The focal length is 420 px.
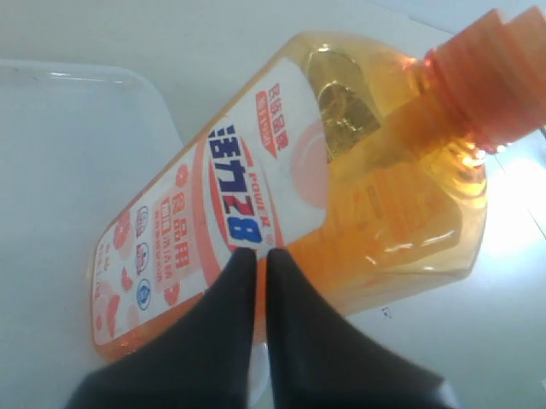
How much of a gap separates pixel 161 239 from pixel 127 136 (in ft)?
0.509

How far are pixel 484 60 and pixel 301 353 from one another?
7.9 cm

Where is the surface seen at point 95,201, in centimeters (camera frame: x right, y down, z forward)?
(-11.5, 1.0, 27.5)

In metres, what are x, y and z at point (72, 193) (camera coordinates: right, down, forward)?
(-0.126, 0.005, 0.268)

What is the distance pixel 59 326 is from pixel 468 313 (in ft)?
1.347

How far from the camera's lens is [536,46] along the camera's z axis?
0.096 meters

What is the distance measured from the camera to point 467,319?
457 millimetres

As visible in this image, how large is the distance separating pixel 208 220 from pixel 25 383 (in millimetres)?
138

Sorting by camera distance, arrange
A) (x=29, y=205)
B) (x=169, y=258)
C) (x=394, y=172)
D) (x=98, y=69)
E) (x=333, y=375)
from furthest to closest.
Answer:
1. (x=98, y=69)
2. (x=29, y=205)
3. (x=169, y=258)
4. (x=394, y=172)
5. (x=333, y=375)

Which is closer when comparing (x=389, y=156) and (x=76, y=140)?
(x=389, y=156)

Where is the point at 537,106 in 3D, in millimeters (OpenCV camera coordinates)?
(64, -19, 101)

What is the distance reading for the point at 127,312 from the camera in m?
0.197

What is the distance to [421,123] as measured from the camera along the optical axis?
0.116 m

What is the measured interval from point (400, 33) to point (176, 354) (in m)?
0.819

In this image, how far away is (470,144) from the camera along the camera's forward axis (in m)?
0.114

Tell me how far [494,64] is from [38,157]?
0.261 meters

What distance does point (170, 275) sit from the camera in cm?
17.4

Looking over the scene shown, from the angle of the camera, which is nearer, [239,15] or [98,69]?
[98,69]

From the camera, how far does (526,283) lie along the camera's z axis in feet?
1.916

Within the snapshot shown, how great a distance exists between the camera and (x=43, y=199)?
0.256 meters

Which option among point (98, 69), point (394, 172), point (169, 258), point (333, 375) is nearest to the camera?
point (333, 375)

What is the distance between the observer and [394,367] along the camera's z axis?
6.7 cm

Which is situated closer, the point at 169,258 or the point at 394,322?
the point at 169,258
